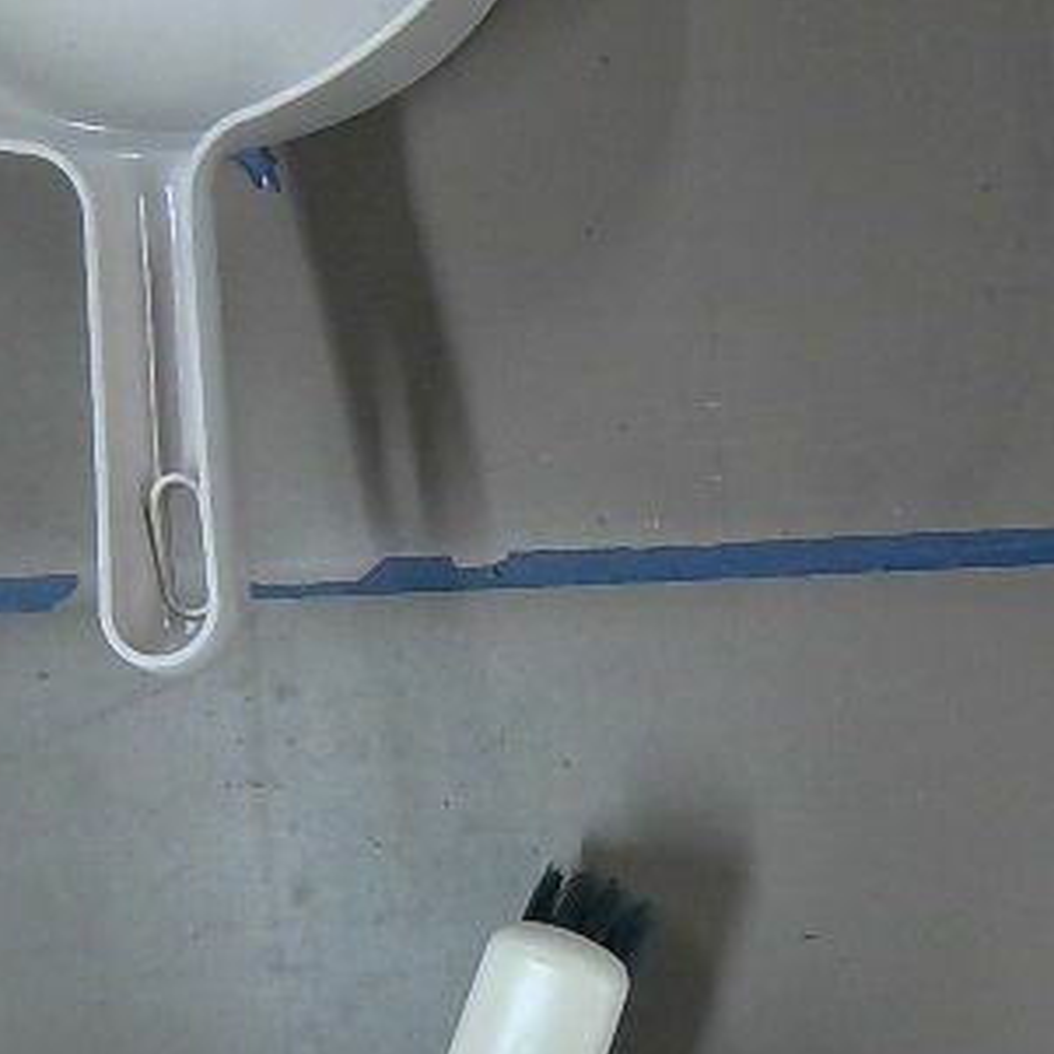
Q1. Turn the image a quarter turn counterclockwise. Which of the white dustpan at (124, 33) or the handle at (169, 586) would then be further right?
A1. the handle

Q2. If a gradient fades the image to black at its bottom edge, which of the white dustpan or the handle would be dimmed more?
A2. the handle

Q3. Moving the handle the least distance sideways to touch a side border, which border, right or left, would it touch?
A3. left

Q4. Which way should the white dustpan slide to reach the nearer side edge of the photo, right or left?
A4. left

